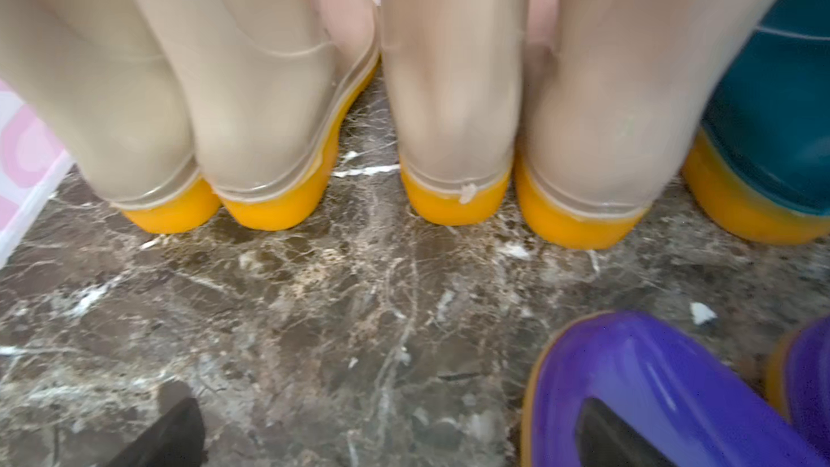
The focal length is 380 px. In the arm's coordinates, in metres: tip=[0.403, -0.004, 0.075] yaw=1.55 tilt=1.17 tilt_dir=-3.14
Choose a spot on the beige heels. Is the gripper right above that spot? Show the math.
Beige heels: at (455, 192)
Going straight down, the gripper lands at: (397, 462)
Gap right in the image ≈ 0.032 m
Gap up in the image ≈ 0.101 m
Image right, in the arm's axes = (cos(yaw), sin(yaw)) = (cos(1.55), sin(1.55)) = (0.021, 1.000)
Image up, in the arm's axes = (-sin(yaw), cos(yaw)) = (-1.000, 0.021)
Move = gap right · image right + gap up · image up = 0.032 · (0.021, 1.000) + 0.101 · (-1.000, 0.021) = (-0.100, 0.034) m
New position = tip + move = (0.403, -0.004) + (-0.100, 0.034) = (0.303, 0.030) m
Distance to move = √((-0.100)² + 0.034²) = 0.106 m
Lined up (within 0.02 m)? 0.106 ≥ 0.02, so no
